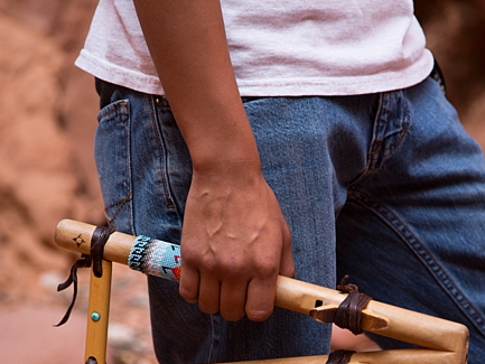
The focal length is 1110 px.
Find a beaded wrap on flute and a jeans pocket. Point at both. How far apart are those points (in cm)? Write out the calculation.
Beaded wrap on flute: at (156, 258), depth ≈ 90.2 cm
Jeans pocket: at (115, 164), depth ≈ 93.9 cm
Offset in the image plane ≈ 8.8 cm
Depth offset = 93.9 − 90.2 = 3.7 cm
Distance = √(offset in the image plane² + depth offset²) = √(8.8² + 3.7²) = 9.5 cm
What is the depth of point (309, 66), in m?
0.906
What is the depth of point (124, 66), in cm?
92.1
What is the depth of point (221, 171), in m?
0.860
